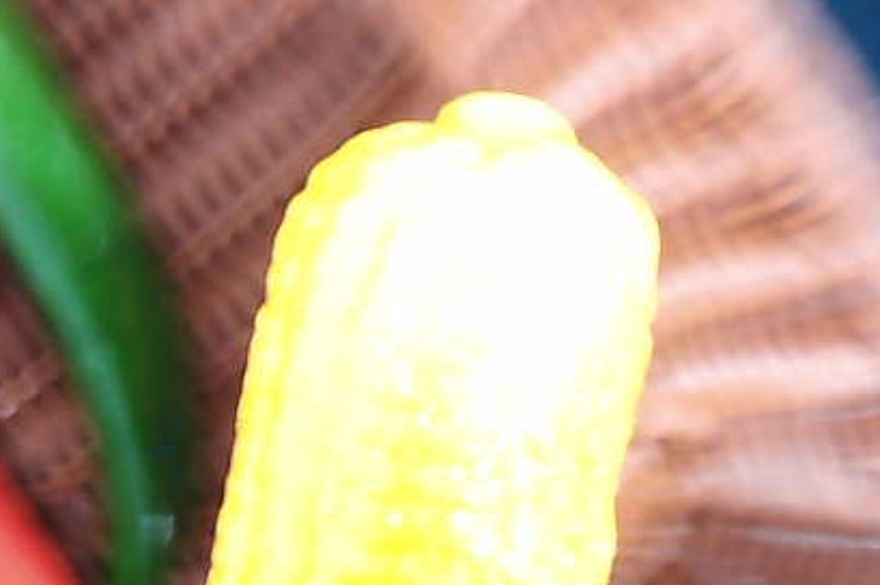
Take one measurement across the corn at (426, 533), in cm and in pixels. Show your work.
Physical size ≈ 4.3 cm
Edges: (225, 498), (613, 567)
Apparent size = sqrt((613 - 225)^2 + (567 - 498)^2) = 394 px
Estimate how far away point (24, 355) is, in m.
0.187
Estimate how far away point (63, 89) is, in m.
0.169
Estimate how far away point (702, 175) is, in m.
0.163
